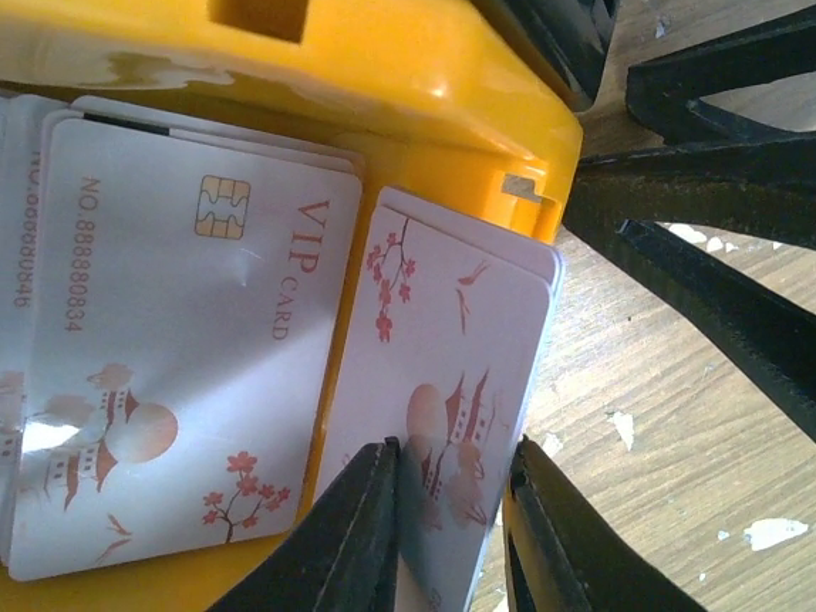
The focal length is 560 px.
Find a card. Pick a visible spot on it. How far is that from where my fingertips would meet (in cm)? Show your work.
Where the fingertips would meet: pixel (451, 476), depth ~ 9.5 cm
Card: pixel (191, 263), depth ~ 10.2 cm
Ahead = object depth - fingertip depth = 10.2 - 9.5 = 0.7 cm
Right of the fingertips ~ -4.8 cm
Down from the fingertips ~ -3.7 cm
Total distance = sqrt(ahead**2 + right**2 + down**2) = sqrt(0.7**2 + (-4.8)**2 + (-3.7)**2) = 6.1 cm
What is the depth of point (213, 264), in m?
0.104
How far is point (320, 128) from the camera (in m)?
0.115
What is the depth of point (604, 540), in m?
0.061
